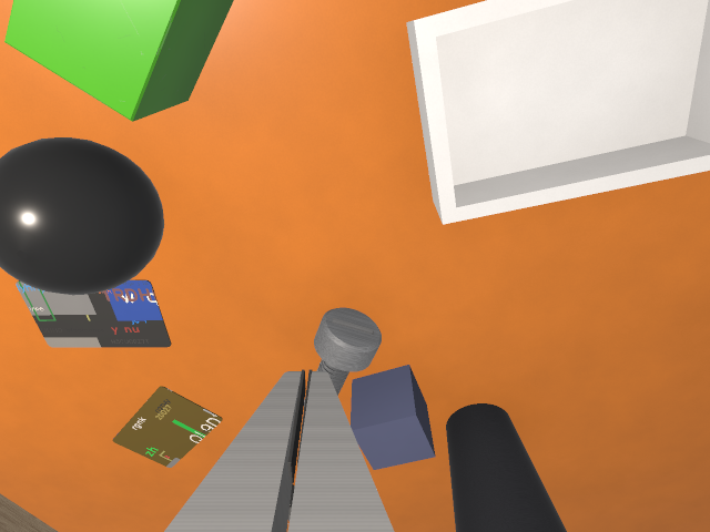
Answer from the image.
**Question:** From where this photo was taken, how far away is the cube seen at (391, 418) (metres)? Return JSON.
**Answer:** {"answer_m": 0.246}

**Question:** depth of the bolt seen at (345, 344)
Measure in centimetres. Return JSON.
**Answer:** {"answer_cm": 22.3}

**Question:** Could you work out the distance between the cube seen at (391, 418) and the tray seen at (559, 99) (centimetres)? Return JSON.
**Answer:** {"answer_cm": 19.6}

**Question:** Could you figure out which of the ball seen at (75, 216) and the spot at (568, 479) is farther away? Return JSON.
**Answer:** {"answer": "spot at (568, 479)"}

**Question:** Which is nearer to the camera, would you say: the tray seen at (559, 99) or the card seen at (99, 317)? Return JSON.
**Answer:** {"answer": "tray"}

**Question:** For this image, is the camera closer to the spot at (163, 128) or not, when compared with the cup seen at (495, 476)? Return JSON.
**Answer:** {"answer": true}

